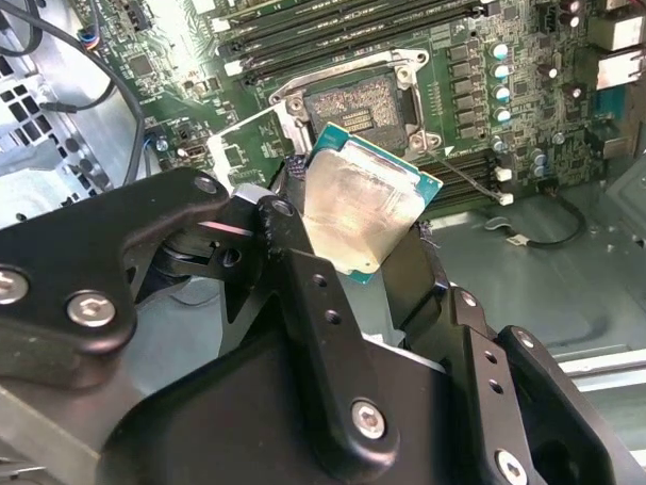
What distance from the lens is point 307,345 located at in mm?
72

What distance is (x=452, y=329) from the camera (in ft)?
0.341

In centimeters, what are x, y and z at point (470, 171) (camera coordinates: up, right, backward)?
(5.0, 10.4, -29.6)

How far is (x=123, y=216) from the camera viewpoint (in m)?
0.081

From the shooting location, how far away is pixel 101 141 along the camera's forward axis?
305 millimetres

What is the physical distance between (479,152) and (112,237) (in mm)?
266

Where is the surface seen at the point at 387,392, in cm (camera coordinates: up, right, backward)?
(-2.7, 1.2, -7.7)

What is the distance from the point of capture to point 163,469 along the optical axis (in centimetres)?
5.1

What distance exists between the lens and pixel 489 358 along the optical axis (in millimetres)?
93

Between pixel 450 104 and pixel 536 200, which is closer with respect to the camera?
pixel 450 104

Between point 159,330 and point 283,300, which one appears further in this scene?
point 159,330

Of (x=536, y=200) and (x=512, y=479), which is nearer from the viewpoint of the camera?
(x=512, y=479)

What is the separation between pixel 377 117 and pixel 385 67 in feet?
0.103

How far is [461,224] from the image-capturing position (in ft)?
1.041

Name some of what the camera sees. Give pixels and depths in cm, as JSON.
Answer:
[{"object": "cpu", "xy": [364, 210], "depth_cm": 14.2}]

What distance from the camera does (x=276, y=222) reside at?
0.107 meters

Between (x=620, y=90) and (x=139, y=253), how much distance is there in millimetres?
289

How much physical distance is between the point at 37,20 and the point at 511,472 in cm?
29.7
